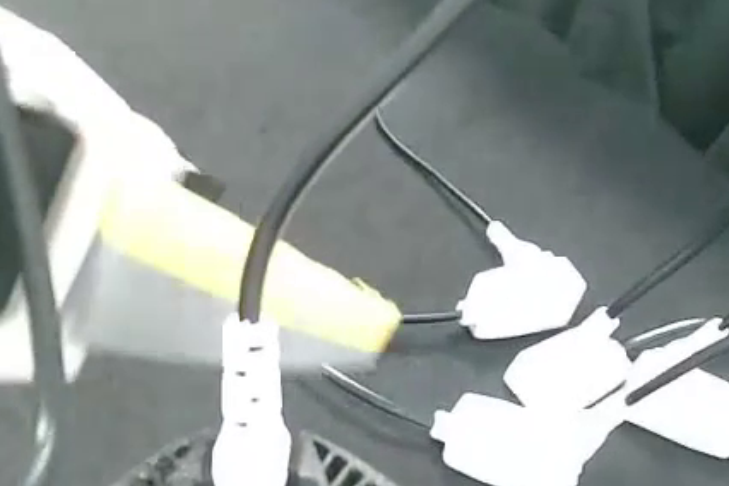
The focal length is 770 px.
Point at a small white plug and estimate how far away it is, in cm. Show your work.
Position in the image: (533, 293)
Edges: (497, 338), (542, 248)
Apparent span = sqrt((542 - 497)^2 + (338 - 248)^2) = 101 px
True span ≈ 4.9 cm
Distance = focal length * true span / apparent span = 770 * 4.9 / 101 = 37.4 cm
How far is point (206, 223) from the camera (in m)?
0.135
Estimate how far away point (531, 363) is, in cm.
33.2
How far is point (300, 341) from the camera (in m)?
0.148
